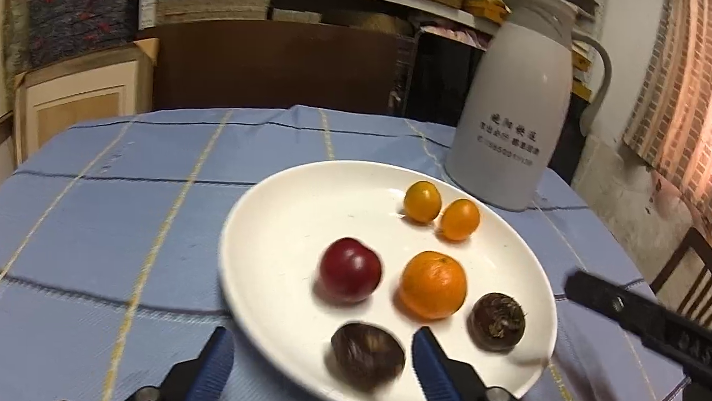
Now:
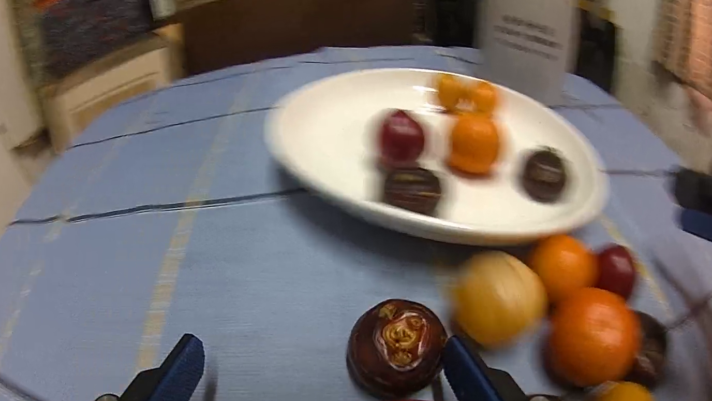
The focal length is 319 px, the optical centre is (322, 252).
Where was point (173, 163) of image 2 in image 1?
[117, 237]
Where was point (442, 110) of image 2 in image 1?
[403, 217]
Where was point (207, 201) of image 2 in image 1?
[145, 306]
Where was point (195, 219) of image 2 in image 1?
[130, 329]
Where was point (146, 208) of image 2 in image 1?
[85, 293]
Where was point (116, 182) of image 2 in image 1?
[58, 242]
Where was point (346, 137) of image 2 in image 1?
[300, 249]
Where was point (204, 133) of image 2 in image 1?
[153, 203]
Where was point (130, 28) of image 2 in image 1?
[112, 31]
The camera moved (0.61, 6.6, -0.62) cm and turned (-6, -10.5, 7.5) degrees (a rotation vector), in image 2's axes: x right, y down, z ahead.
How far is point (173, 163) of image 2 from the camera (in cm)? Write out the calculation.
Match in image 1: (117, 237)
Lens distortion: too large to triangulate
Depth by eye: about 27.2 cm
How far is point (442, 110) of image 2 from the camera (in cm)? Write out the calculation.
Match in image 1: (403, 217)
Lens distortion: too large to triangulate
Depth by eye: about 27.9 cm
